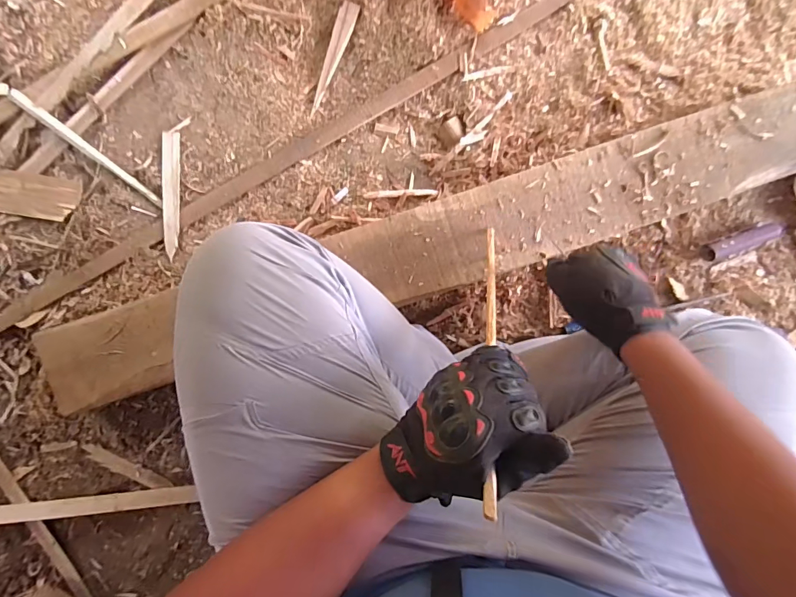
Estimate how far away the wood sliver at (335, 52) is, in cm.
61.4
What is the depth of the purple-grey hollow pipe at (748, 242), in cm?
61.3
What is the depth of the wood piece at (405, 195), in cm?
62.8
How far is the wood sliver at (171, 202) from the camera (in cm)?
60.7
